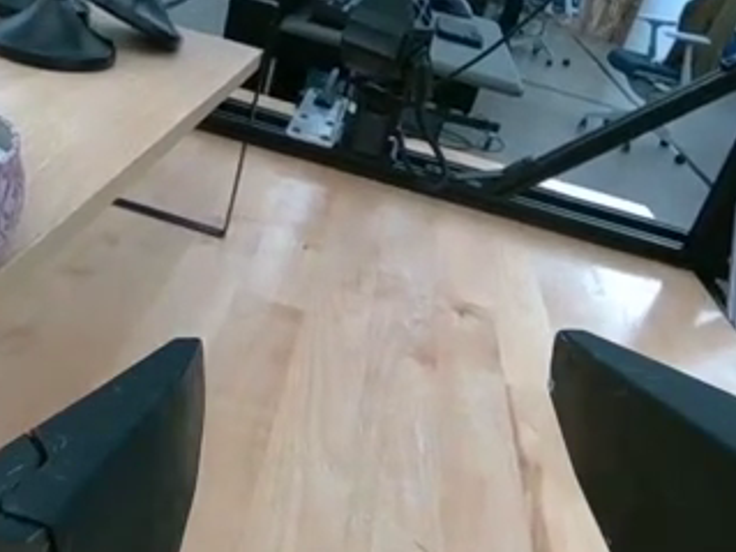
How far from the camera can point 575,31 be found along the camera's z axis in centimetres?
504.5

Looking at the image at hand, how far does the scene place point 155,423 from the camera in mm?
81

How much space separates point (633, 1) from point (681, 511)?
5.396 meters

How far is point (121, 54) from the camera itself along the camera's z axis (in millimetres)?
410

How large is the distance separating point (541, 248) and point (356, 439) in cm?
37.8

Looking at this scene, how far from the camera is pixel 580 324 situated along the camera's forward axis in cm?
61.5

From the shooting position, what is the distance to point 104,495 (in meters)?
0.068

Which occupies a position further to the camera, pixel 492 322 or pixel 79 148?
pixel 492 322

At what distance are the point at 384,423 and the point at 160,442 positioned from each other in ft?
1.171

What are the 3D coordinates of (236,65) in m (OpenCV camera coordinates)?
(-0.082, -0.131, 0.454)

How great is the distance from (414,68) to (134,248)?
1.163ft

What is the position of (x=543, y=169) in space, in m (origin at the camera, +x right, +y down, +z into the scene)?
(0.173, -0.107, 0.759)

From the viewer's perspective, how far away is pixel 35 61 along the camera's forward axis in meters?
0.350

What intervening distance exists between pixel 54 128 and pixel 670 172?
4.347 m

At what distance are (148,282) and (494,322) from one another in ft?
0.847

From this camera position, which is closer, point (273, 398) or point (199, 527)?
point (199, 527)

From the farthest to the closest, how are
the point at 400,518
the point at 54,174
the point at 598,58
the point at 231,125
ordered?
the point at 598,58 > the point at 231,125 > the point at 400,518 > the point at 54,174

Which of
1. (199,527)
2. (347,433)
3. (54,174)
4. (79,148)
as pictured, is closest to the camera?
(54,174)

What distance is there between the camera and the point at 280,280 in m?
0.535

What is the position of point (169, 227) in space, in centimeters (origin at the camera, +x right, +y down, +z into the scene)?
(-15.1, -3.7, 55.5)

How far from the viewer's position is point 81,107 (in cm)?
32.5

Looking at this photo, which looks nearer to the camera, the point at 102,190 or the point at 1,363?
the point at 102,190

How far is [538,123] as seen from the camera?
4.287m
